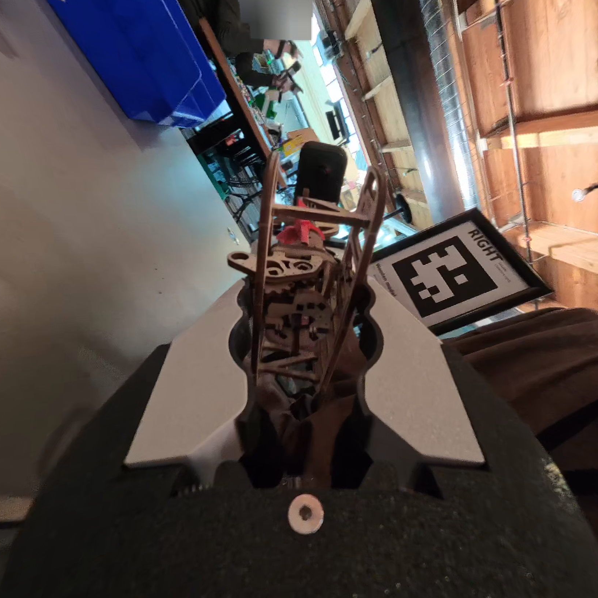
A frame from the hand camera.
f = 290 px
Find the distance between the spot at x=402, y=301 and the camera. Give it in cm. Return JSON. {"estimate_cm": 61}
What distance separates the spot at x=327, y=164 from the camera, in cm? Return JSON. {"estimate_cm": 27}
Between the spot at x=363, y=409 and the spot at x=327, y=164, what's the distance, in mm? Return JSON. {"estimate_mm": 252}
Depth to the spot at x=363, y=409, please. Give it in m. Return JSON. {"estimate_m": 0.07}
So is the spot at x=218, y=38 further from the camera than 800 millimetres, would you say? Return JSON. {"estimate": true}
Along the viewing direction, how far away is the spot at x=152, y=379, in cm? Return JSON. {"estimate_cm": 8}
